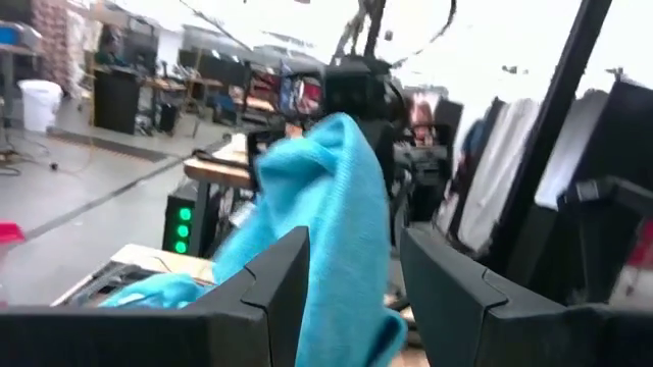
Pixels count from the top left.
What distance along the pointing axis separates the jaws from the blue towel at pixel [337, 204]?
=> Roughly 2.4 in ahead of the tips.
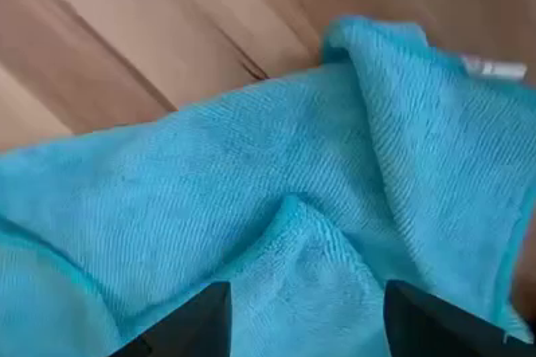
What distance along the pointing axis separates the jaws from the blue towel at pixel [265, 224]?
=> Roughly 3.2 in ahead of the tips.
